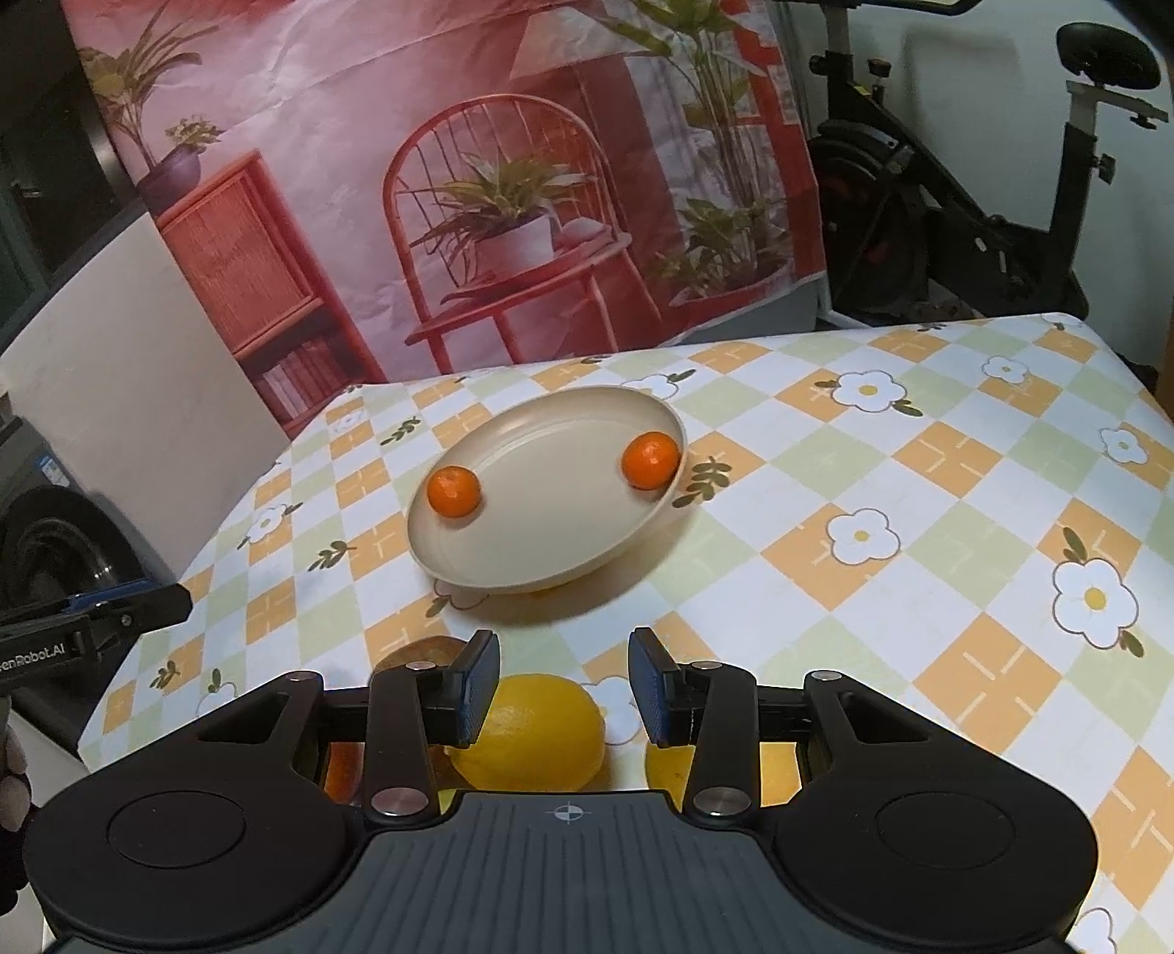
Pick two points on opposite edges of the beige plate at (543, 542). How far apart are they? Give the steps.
Actual size ≈ 19.3 cm
Opposite edges: (415, 557), (682, 424)
Apparent size = √((682 - 415)² + (557 - 424)²) = 298 px
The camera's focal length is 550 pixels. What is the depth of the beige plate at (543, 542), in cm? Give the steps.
Depth = focal length × actual size / apparent size = 550 × 19.3 / 298 = 35.6 cm
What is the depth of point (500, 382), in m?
0.549
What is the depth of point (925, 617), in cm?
21.2
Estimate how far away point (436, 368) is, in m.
0.954
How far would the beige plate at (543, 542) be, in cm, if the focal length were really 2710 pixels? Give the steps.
Depth = focal length × actual size / apparent size = 2710 × 19.3 / 298 = 175.5 cm
